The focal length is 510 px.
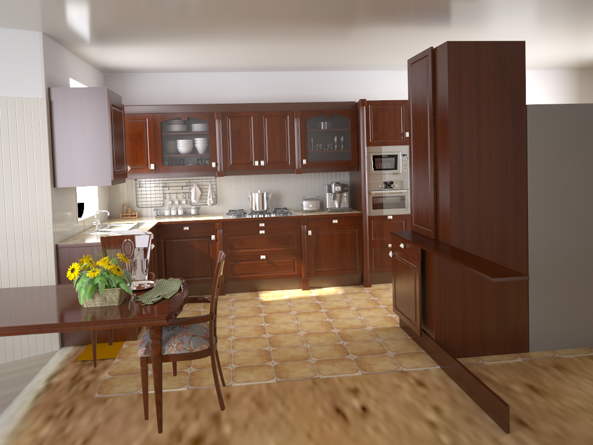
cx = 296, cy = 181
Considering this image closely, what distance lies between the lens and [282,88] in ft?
19.7

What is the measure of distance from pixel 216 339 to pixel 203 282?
2.85 m

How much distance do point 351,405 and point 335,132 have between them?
3.25 m

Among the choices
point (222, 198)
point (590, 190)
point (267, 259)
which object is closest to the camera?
point (590, 190)

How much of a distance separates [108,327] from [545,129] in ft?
10.0

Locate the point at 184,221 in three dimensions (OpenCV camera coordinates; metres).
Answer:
(-1.17, 0.41, 5.32)

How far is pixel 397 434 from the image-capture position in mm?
2637

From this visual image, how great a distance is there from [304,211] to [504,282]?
2.60 metres

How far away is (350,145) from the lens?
5.68 m

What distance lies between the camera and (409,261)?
150 inches

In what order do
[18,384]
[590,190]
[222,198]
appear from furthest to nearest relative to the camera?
[222,198] → [590,190] → [18,384]

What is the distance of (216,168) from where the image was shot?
5498mm

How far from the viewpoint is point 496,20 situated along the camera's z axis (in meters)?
3.96

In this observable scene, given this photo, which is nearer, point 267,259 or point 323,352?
point 323,352

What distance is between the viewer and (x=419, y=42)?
4664mm

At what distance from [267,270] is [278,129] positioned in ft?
5.02

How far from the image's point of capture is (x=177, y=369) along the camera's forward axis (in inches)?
139

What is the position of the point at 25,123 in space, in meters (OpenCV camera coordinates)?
(-2.02, -0.44, 3.82)

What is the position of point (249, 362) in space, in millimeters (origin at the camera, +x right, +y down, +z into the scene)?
(-333, 1275, 3611)

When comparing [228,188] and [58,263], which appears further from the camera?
[228,188]

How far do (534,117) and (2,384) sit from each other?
4.03m

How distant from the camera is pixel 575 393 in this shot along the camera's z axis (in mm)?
3028

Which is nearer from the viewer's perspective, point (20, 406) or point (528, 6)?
point (20, 406)
